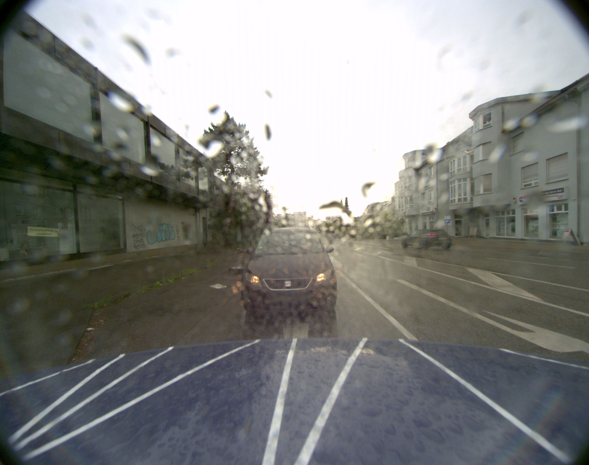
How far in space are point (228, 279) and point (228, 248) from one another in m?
12.1

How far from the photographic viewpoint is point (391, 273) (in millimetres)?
7849

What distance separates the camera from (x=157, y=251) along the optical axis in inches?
484

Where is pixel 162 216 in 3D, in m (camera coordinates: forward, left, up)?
(12.84, 8.27, 1.13)

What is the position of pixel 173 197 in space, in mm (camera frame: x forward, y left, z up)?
(12238, 7243, 2195)

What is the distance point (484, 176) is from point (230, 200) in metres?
23.8

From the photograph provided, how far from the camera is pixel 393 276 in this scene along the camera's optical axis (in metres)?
7.41

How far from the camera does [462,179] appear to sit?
20.8 metres

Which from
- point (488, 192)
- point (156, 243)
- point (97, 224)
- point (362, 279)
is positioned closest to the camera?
point (362, 279)

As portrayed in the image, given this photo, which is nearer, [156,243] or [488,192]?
[156,243]

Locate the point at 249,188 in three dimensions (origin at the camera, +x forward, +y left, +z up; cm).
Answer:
(2902, 646, 652)

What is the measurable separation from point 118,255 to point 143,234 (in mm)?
1922

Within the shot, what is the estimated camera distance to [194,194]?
14103 mm

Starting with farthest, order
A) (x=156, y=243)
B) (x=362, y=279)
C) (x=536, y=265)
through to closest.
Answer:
1. (x=156, y=243)
2. (x=536, y=265)
3. (x=362, y=279)

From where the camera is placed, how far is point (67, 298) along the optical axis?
5.08m

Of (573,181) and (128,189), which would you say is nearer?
(128,189)

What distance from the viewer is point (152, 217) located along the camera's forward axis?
39.0 ft

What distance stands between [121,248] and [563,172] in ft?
87.3

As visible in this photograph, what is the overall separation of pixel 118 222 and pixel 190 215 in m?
6.45

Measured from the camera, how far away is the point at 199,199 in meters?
15.0

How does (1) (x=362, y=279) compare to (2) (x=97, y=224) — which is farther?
(2) (x=97, y=224)

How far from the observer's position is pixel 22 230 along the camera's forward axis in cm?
722

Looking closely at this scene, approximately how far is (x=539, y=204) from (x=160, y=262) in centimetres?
2557
